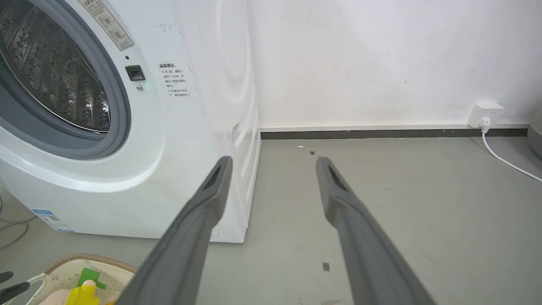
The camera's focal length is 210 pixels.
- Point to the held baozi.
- No held baozi in view, so I can't say.
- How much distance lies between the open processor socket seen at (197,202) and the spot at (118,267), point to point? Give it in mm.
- The camera can't see the open processor socket from here.
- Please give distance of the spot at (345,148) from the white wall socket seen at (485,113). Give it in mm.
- 550 millimetres
